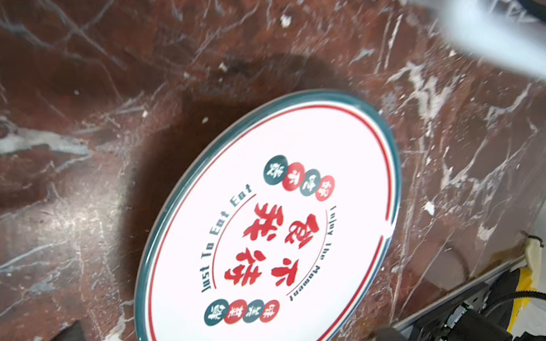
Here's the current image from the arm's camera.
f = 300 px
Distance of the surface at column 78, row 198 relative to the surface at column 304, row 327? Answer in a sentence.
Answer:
The surface at column 78, row 198 lies at a distance from the surface at column 304, row 327 of about 19.1 centimeters.
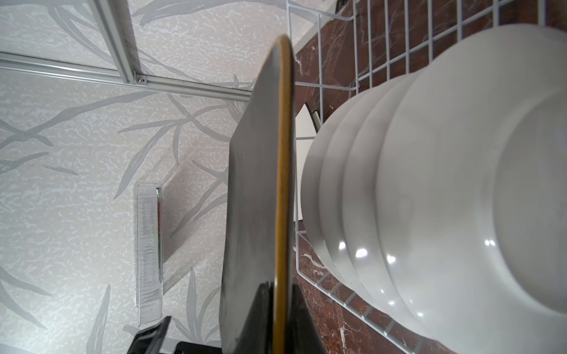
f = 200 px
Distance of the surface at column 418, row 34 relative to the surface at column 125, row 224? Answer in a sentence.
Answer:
The surface at column 418, row 34 lies at a distance from the surface at column 125, row 224 of about 79.7 centimeters.
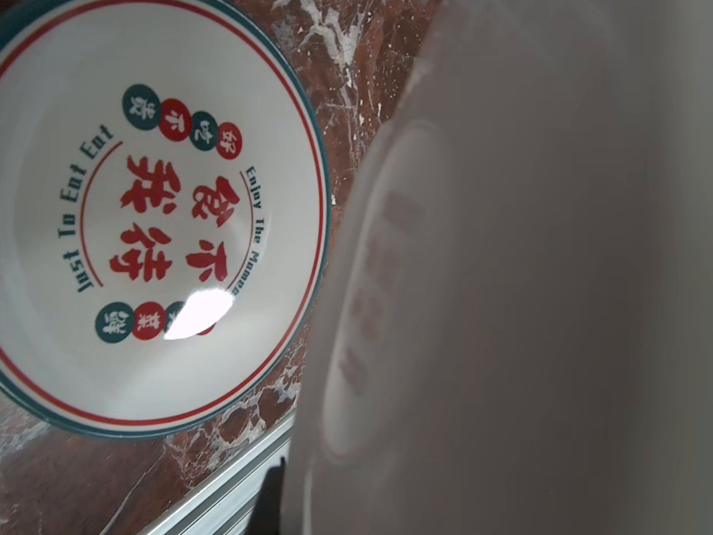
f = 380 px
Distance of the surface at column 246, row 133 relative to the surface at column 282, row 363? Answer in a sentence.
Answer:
The surface at column 246, row 133 lies at a distance from the surface at column 282, row 363 of about 15.6 centimeters.
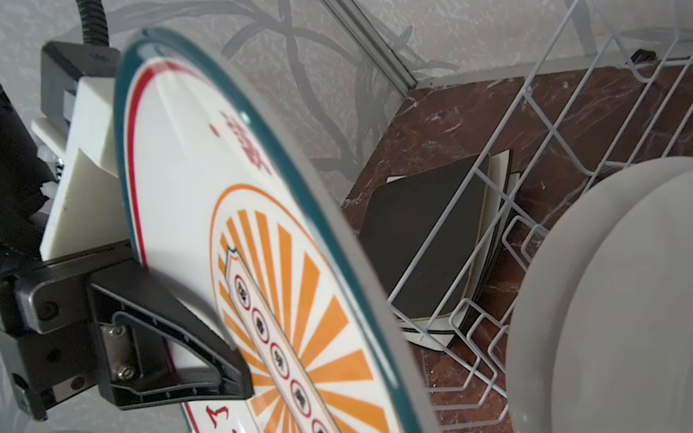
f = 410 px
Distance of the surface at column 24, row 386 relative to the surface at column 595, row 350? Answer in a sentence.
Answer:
The surface at column 24, row 386 lies at a distance from the surface at column 595, row 350 of about 24.7 centimeters.
